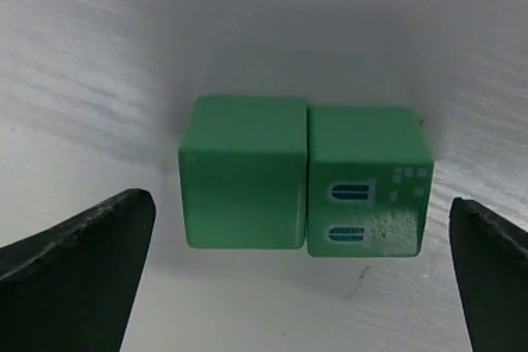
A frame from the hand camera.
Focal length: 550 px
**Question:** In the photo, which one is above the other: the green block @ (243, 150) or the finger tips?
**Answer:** the green block @ (243, 150)

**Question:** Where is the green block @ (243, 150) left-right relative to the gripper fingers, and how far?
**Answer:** 11 mm to the left

